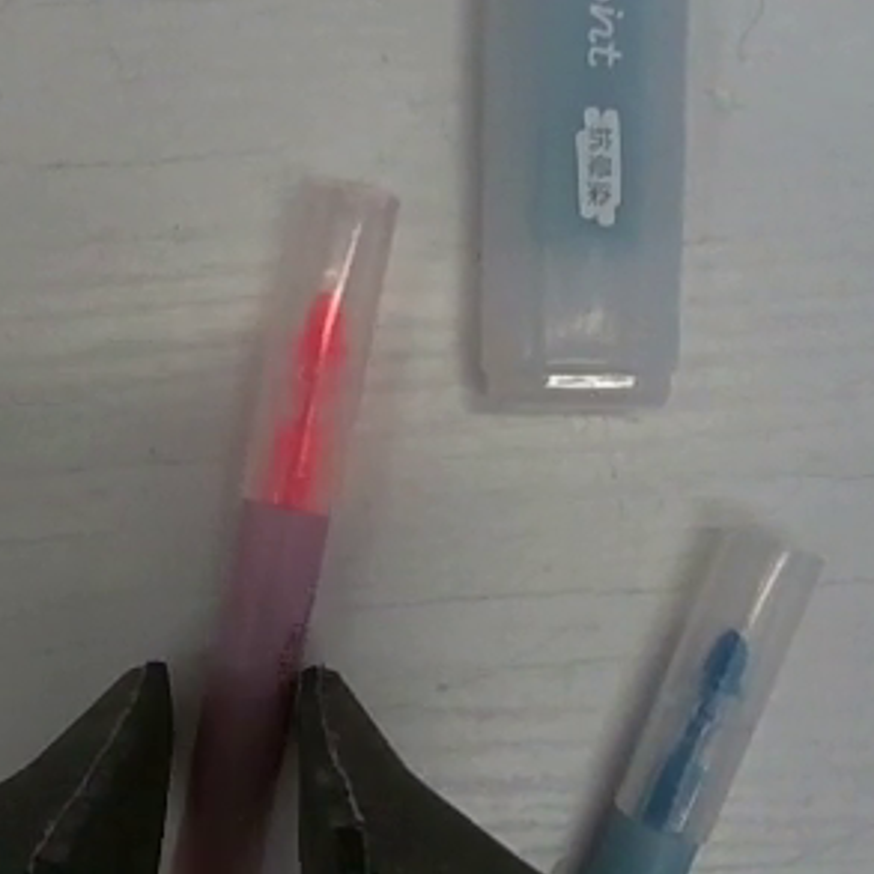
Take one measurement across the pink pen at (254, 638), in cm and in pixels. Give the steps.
Real size ≈ 1.0 cm
Edge pixels: (217, 631), (299, 647)
Size in the image = √((299 - 217)² + (647 - 631)²) = 84 px
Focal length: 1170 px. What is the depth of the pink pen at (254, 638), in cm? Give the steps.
Depth = focal length · real size / size in the image = 1170 · 1.0 / 84 = 13.9 cm
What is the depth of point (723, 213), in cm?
14.6
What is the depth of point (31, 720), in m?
0.15
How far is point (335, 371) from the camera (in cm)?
14.6
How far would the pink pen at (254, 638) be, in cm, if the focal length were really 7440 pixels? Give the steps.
Depth = focal length · real size / size in the image = 7440 · 1.0 / 84 = 88.6 cm
